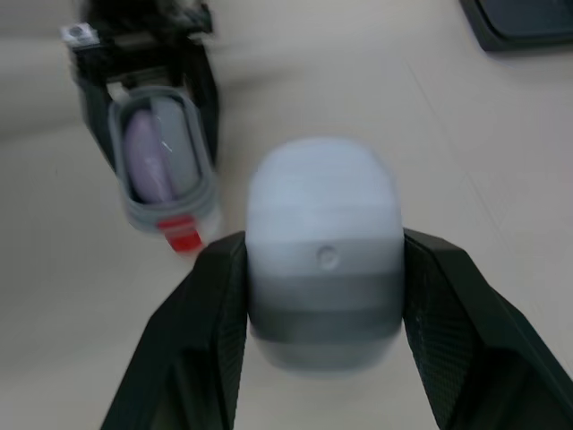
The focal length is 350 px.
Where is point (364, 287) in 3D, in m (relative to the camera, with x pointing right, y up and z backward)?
(0.018, -0.017, -0.082)

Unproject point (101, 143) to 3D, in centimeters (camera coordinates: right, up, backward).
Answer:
(-9.8, 3.8, -18.1)

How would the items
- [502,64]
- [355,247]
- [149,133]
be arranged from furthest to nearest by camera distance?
[502,64]
[149,133]
[355,247]

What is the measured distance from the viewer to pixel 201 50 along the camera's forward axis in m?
0.201

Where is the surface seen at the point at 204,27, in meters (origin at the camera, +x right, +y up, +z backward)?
(-0.048, 0.108, -0.199)

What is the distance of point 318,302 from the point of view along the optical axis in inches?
3.23

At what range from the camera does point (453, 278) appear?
0.218 feet

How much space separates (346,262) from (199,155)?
117 millimetres

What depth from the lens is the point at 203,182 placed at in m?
0.169

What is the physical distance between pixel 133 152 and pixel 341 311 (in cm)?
12.9

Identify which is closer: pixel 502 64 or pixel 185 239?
pixel 185 239

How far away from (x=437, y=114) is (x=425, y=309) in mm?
256

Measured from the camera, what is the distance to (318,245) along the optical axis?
0.265ft

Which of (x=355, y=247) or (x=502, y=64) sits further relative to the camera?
(x=502, y=64)

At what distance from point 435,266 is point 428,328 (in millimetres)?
14

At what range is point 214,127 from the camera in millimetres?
195

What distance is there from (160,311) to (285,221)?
0.111 ft

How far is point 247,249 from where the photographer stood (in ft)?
0.287

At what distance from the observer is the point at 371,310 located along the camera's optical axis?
83mm

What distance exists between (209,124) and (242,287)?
13.3 cm

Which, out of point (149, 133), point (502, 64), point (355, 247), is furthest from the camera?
point (502, 64)

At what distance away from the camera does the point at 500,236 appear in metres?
0.240

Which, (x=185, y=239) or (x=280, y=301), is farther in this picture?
(x=185, y=239)
